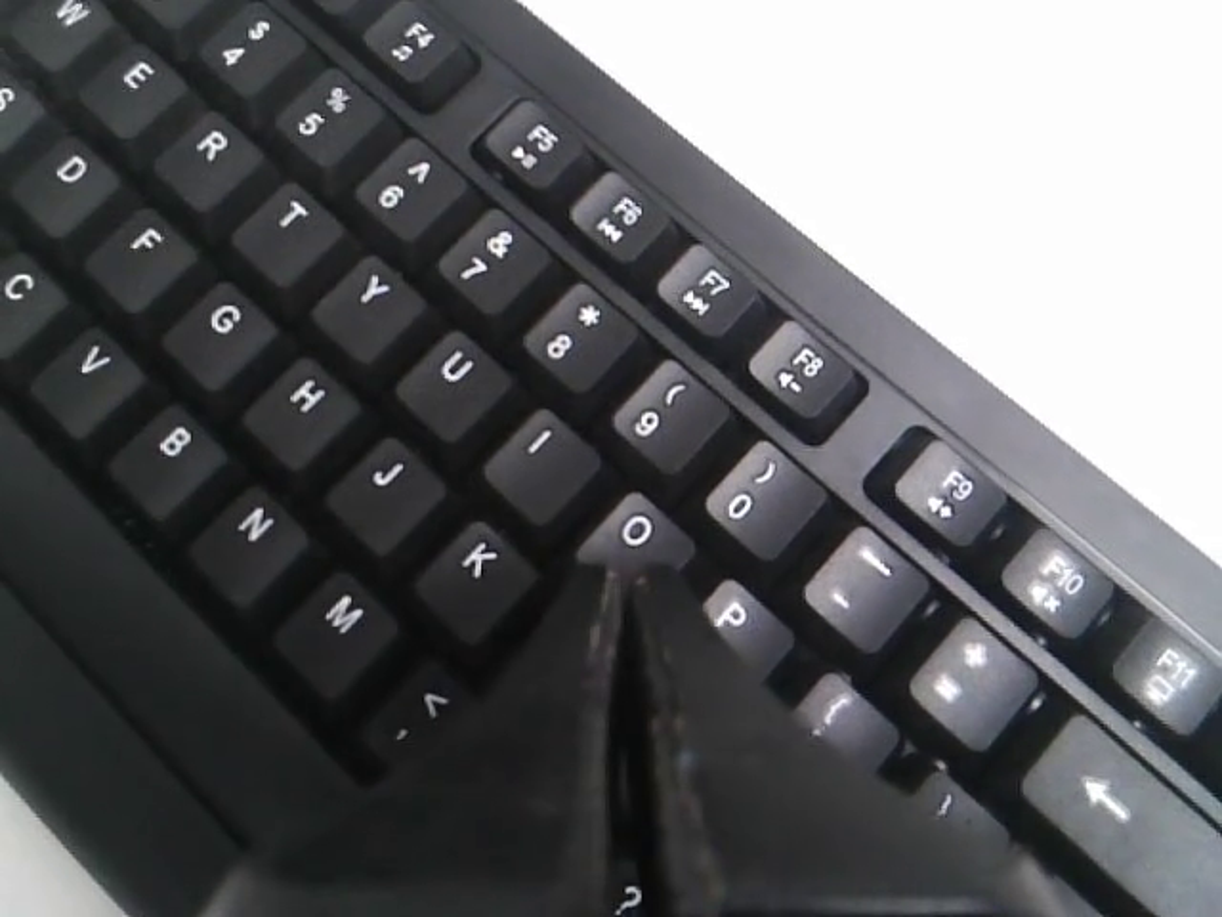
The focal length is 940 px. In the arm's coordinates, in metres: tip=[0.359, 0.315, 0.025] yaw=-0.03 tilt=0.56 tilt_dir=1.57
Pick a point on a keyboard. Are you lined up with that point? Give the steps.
Keyboard: pixel (392, 329)
Spot straight below the gripper: (620, 675)
Error right in the image ≈ -0.037 m
Error up in the image ≈ 0.053 m
Image right, in the arm's axes = (cos(yaw), sin(yaw)) = (cos(-0.03), sin(-0.03)) = (1.000, -0.030)
Image up, in the arm's axes = (-sin(yaw), cos(yaw)) = (0.030, 1.000)
Move = error right · image right + error up · image up = -0.037 · (1.000, -0.030) + 0.053 · (0.030, 1.000) = (-0.035, 0.054) m
New position = tip + move = (0.359, 0.315) + (-0.035, 0.054) = (0.324, 0.369) m
Distance to move = √((-0.035)² + 0.054²) = 0.064 m
Lined up (within 0.02 m)? 0.064 ≥ 0.02, so no
